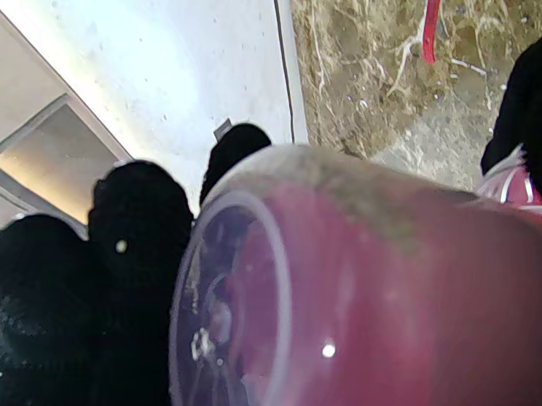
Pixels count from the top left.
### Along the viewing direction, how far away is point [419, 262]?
6.2 cm.

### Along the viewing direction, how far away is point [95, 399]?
7.9 cm.

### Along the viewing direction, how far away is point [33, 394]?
7.8 cm.

